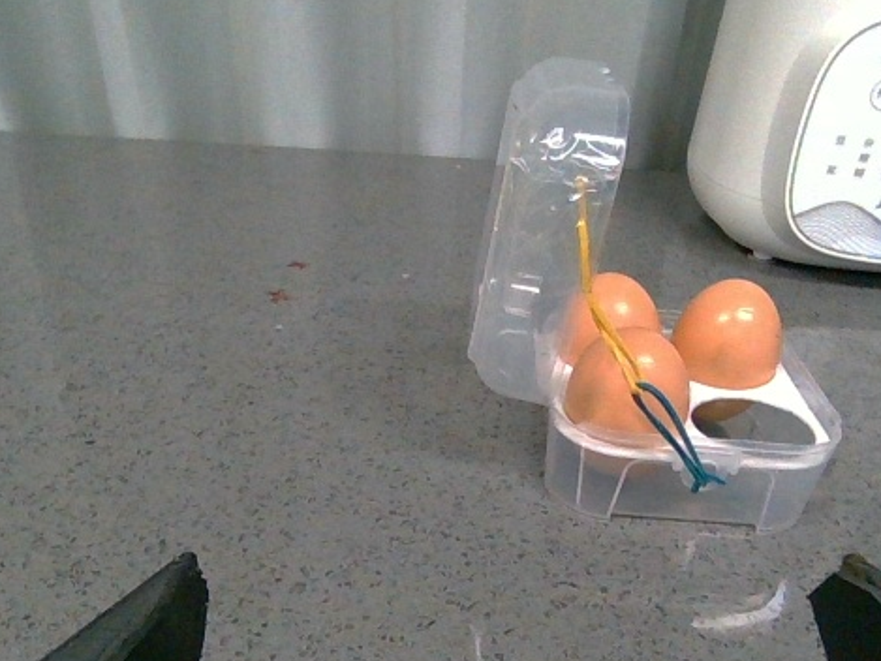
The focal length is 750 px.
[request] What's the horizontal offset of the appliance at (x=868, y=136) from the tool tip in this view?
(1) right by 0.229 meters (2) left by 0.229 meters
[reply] 1
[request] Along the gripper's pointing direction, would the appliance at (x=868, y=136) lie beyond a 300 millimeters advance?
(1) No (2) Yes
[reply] 2
